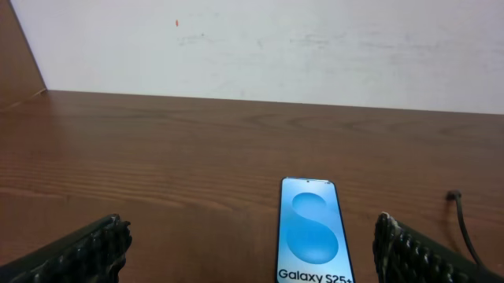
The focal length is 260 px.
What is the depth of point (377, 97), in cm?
59.4
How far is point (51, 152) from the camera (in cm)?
41.0
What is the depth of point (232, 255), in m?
0.27
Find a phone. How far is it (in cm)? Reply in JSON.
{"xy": [313, 260], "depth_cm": 25.6}
